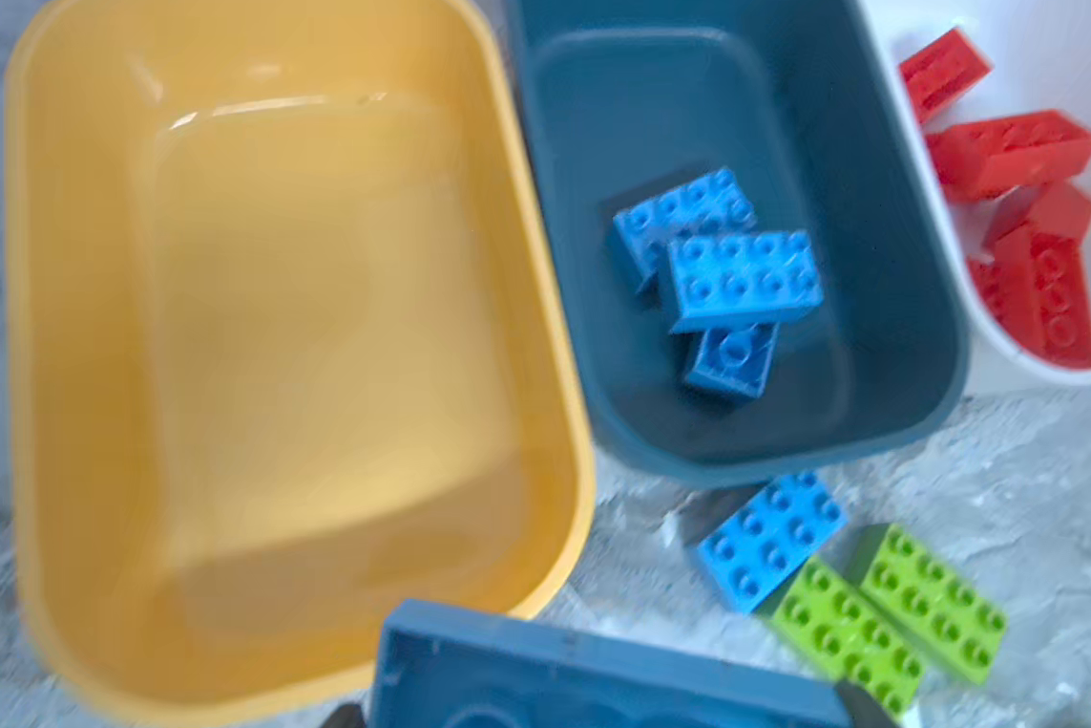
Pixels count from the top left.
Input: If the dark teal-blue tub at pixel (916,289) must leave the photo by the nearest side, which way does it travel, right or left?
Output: right
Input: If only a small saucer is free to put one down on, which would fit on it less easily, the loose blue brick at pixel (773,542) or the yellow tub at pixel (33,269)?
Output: the yellow tub
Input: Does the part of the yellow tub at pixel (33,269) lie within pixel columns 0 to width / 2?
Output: yes
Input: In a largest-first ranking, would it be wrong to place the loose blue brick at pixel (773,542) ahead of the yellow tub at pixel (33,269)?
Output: yes
